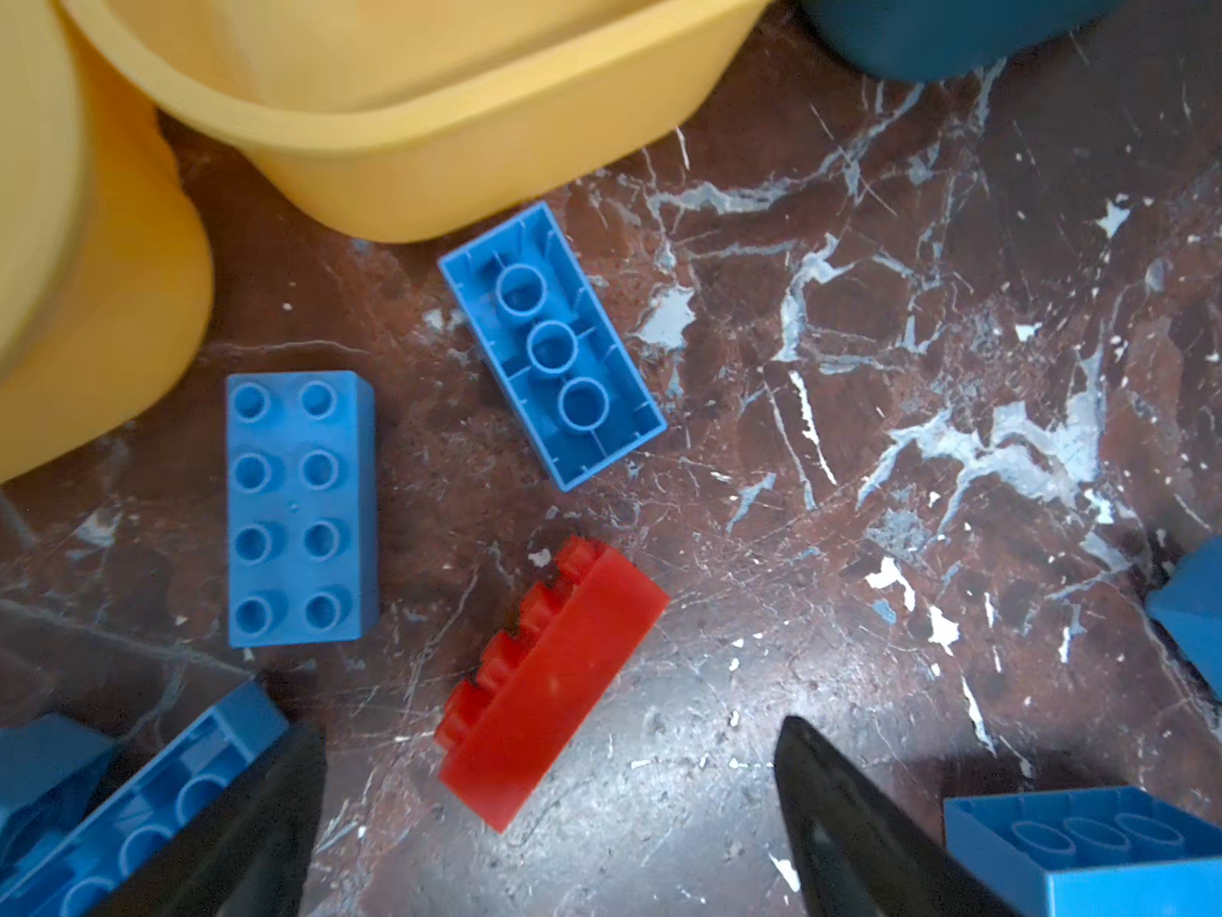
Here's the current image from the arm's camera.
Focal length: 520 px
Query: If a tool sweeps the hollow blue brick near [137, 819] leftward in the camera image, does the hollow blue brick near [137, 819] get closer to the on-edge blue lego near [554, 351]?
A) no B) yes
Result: A) no
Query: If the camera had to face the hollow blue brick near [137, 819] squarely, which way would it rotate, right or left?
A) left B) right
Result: A) left
